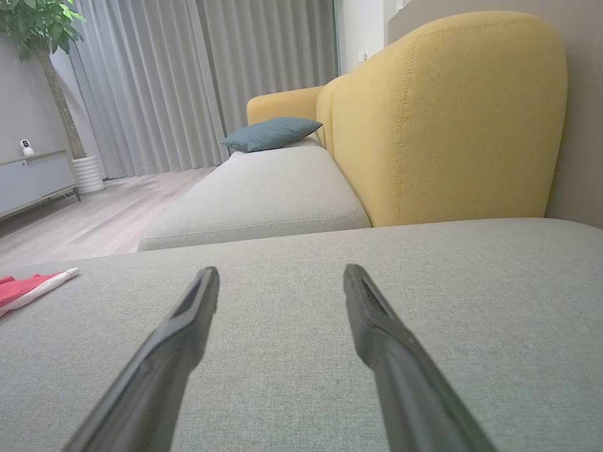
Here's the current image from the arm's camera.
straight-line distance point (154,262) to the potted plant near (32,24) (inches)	138.7
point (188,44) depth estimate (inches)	133.2
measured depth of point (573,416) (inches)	7.3
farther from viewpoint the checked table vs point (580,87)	not in view
